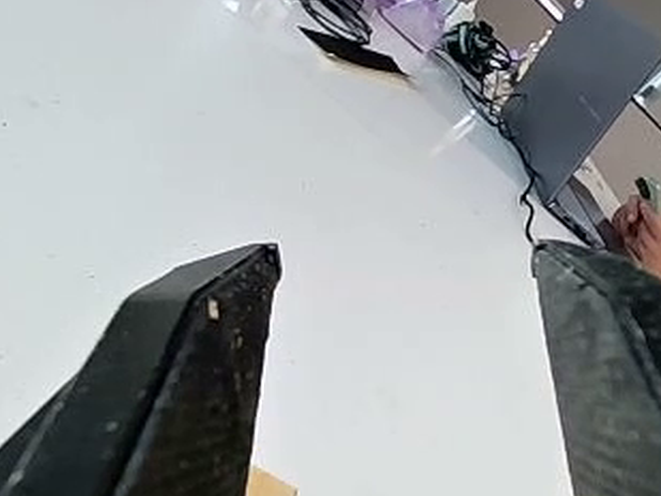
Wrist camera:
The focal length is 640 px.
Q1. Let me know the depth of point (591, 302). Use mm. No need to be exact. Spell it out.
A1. seventy-five millimetres

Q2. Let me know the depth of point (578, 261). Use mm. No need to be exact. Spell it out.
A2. eighty-three millimetres

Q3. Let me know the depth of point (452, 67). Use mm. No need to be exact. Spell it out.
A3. nine hundred eighty-eight millimetres

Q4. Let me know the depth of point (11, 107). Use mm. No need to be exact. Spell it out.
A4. two hundred fifty-two millimetres

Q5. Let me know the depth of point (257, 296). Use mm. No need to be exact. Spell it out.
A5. ninety-two millimetres

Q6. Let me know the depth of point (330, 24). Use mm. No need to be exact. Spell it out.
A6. six hundred forty-eight millimetres

